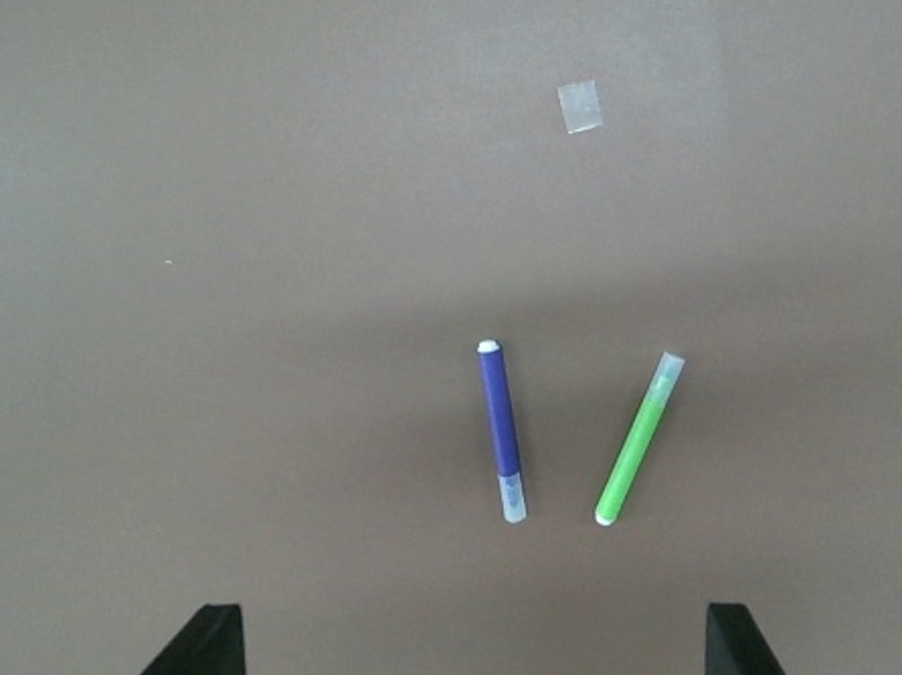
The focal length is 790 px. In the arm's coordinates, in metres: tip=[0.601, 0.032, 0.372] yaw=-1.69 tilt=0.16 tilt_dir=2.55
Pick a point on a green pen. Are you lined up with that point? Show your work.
Green pen: at (642, 437)
Going straight down, the gripper lands at: (550, 289)
Offset right in the image ≈ 0.063 m
Offset up in the image ≈ -0.103 m
Image right, in the arm's axes = (cos(yaw), sin(yaw)) = (cos(-1.69), sin(-1.69)) = (-0.119, -0.993)
Image up, in the arm's axes = (-sin(yaw), cos(yaw)) = (0.993, -0.119)
Move = offset right * image right + offset up * image up = 0.063 * (-0.119, -0.993) + (-0.103) * (0.993, -0.119) = (-0.110, -0.050) m
New position = tip + move = (0.601, 0.032) + (-0.110, -0.050) = (0.491, -0.018) m
Distance to move = sqrt((-0.110)^2 + (-0.050)^2) = 0.121 m
Lined up (within 0.02 m)? 0.121 >= 0.02, so no
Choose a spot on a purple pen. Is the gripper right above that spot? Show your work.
Purple pen: at (502, 431)
Going straight down, the gripper lands at: (550, 289)
Offset right in the image ≈ -0.035 m
Offset up in the image ≈ -0.100 m
Image right, in the arm's axes = (cos(yaw), sin(yaw)) = (cos(-1.69), sin(-1.69)) = (-0.119, -0.993)
Image up, in the arm's axes = (-sin(yaw), cos(yaw)) = (0.993, -0.119)
Move = offset right * image right + offset up * image up = -0.035 * (-0.119, -0.993) + (-0.100) * (0.993, -0.119) = (-0.095, 0.047) m
New position = tip + move = (0.601, 0.032) + (-0.095, 0.047) = (0.506, 0.079) m
Distance to move = sqrt((-0.095)^2 + 0.047^2) = 0.106 m
Lined up (within 0.02 m)? 0.106 >= 0.02, so no
